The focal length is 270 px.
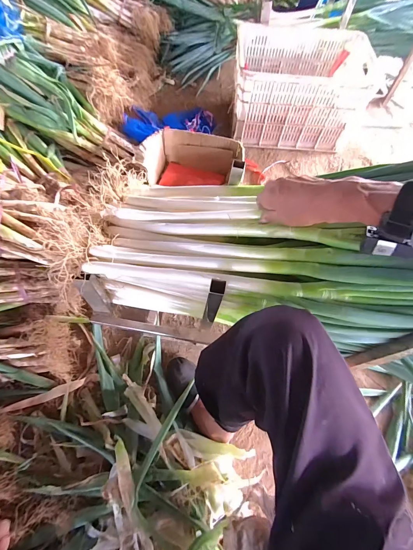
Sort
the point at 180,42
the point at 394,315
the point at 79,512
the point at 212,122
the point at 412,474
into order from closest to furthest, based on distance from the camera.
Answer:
1. the point at 394,315
2. the point at 79,512
3. the point at 412,474
4. the point at 212,122
5. the point at 180,42

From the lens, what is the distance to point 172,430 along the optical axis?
26.61 inches

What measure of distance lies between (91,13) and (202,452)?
2.057 m

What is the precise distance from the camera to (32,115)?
3.292ft

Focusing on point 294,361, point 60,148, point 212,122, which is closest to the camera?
point 294,361

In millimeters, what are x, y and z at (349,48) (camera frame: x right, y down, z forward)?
(674, -1070, 1284)

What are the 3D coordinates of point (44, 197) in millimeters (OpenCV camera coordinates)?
(-550, -262, 925)

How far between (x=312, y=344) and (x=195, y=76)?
184.4cm

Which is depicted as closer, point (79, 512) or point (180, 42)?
point (79, 512)

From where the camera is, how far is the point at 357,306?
416 millimetres

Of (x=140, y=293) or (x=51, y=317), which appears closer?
(x=140, y=293)

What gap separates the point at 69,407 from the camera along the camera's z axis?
0.763 m

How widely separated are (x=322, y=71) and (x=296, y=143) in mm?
437

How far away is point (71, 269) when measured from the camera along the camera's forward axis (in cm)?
50.7

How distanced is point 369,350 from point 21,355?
89.5cm

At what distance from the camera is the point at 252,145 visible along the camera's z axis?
133.2cm

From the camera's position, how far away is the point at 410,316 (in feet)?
1.309

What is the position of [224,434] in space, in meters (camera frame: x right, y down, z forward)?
(0.044, 0.385, 0.657)

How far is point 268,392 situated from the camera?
14.40 inches

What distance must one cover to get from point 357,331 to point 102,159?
45.29 inches

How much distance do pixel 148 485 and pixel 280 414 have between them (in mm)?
445

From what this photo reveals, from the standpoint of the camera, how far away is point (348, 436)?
13.52 inches
